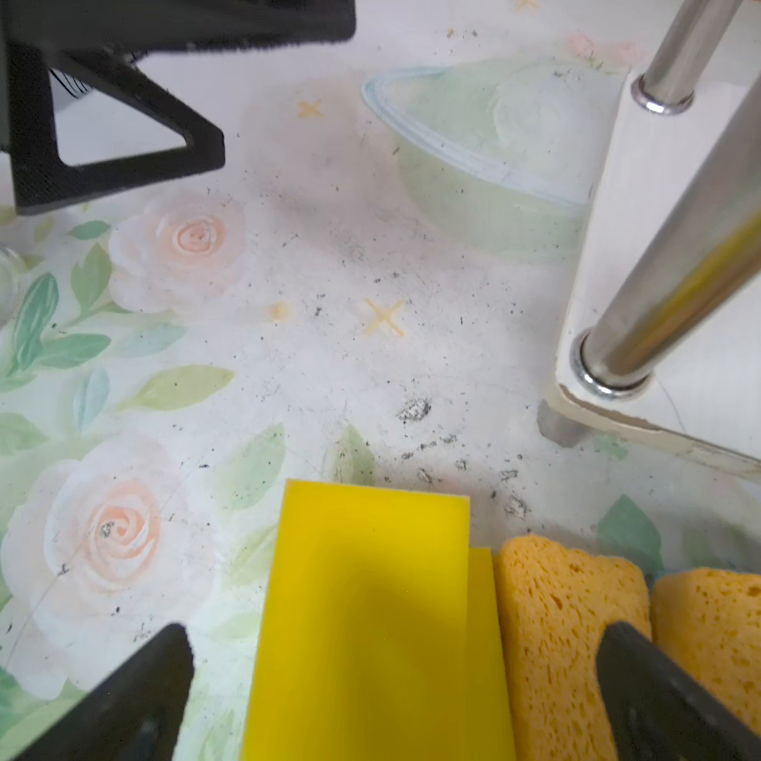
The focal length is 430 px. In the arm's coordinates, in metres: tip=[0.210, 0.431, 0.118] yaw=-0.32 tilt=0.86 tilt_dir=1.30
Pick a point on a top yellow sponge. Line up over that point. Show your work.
Top yellow sponge: at (364, 626)
Where the gripper would land: (399, 627)
Offset right in the image ~ -0.012 m
Offset up in the image ~ 0.001 m
Image right, in the arm's axes = (cos(yaw), sin(yaw)) = (cos(-0.32), sin(-0.32)) = (0.949, -0.315)
Image up, in the arm's axes = (-sin(yaw), cos(yaw)) = (0.315, 0.949)
Move = offset right * image right + offset up * image up = -0.012 * (0.949, -0.315) + 0.001 * (0.315, 0.949) = (-0.011, 0.005) m
Goal = tip + move = (0.210, 0.431) + (-0.011, 0.005) = (0.199, 0.436) m
Distance to move = sqrt((-0.011)**2 + 0.005**2) = 0.012 m
Lined up before the move (within 0.02 m)? 0.012 < 0.02, so yes
